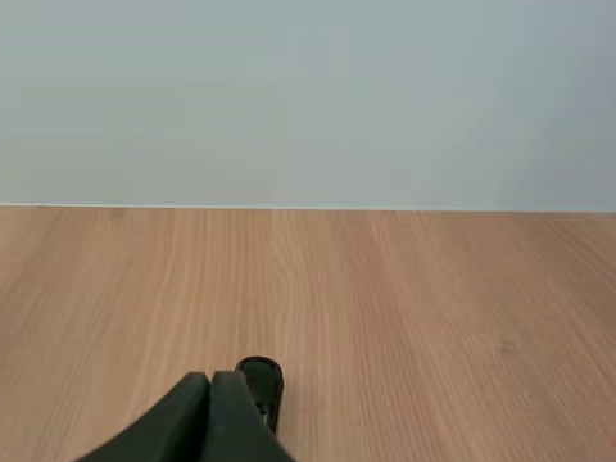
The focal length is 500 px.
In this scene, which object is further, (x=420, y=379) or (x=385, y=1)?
(x=385, y=1)

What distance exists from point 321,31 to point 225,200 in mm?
156

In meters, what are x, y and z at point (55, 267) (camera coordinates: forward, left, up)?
(0.346, 0.183, -0.026)

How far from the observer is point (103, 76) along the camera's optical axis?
0.360 metres

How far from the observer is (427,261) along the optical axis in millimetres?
384

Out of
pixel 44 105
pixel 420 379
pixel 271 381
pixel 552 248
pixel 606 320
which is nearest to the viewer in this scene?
pixel 271 381

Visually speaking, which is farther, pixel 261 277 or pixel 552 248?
pixel 552 248

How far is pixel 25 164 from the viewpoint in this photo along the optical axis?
392 mm

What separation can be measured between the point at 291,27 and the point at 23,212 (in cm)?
26.6

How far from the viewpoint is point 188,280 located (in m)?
0.346

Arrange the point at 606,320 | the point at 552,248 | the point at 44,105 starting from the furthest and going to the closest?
the point at 552,248 > the point at 44,105 > the point at 606,320

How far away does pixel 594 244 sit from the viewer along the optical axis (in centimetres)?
42.0

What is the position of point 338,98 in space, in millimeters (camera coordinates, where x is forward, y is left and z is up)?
(386, -22, 101)

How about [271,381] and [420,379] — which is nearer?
[271,381]

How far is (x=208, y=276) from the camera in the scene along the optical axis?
350 mm

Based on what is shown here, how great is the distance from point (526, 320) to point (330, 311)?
13.0 centimetres

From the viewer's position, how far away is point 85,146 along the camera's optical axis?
389 mm

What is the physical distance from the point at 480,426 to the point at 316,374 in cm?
9.0

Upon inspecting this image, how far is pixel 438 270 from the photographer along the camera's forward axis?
1.232 ft

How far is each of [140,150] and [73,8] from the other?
110 mm

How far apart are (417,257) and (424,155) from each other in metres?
0.088

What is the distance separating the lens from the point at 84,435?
23.5cm

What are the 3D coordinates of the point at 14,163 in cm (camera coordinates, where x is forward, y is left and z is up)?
(39.1, 24.0, 5.5)
